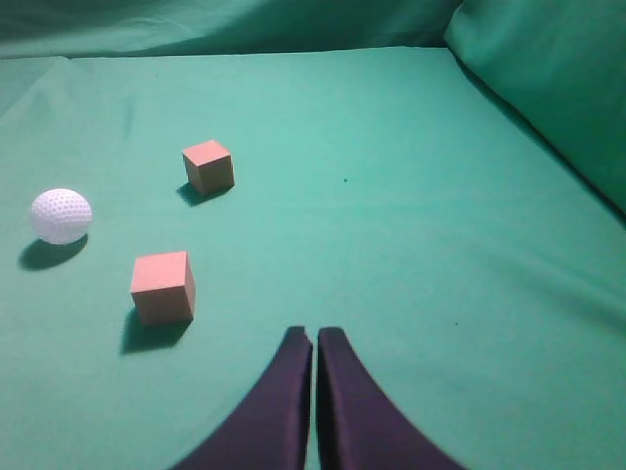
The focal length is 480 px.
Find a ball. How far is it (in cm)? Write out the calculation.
Position in the image: (61, 215)
Edges: (54, 188), (68, 243)
Apparent size = √((68 - 54)² + (243 - 188)²) = 57 px
Real size ≈ 3.7 cm
Depth = focal length × real size / apparent size = 480 × 3.7 / 57 = 31.2 cm
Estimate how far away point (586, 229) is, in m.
0.32
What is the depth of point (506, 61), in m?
0.46
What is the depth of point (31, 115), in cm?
48.8
